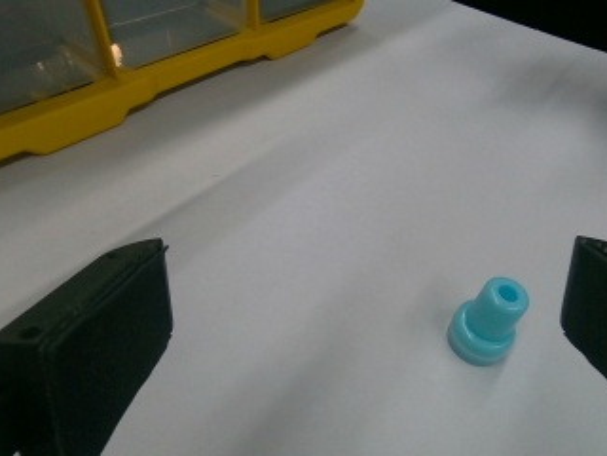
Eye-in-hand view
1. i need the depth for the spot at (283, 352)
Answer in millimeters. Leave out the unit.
173
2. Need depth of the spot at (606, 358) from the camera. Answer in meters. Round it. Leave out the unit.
0.08
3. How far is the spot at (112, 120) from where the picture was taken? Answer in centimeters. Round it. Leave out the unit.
26
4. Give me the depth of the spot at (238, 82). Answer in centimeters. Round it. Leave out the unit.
32
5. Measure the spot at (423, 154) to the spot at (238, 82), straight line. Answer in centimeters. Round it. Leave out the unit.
15
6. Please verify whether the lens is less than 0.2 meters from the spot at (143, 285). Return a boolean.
true
